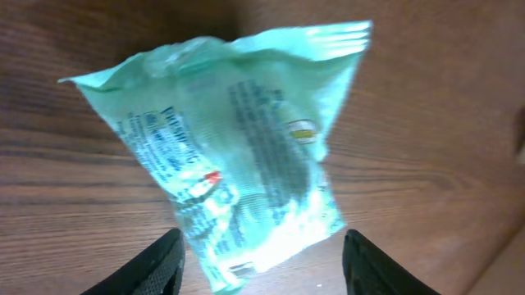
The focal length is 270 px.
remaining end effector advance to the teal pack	0.7 centimeters.
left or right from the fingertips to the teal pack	Left.
